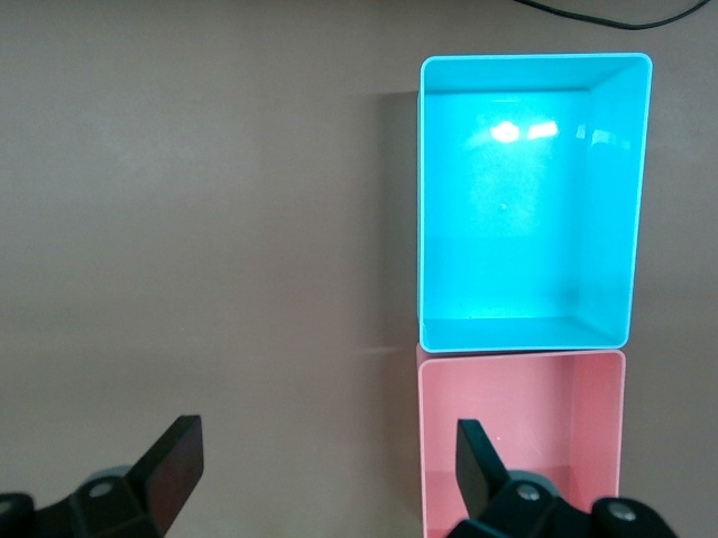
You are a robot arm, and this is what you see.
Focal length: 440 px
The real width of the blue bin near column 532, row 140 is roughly 24.9 cm.
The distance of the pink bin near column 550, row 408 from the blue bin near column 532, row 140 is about 37.0 cm.
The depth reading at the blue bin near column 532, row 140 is 55.7 cm.
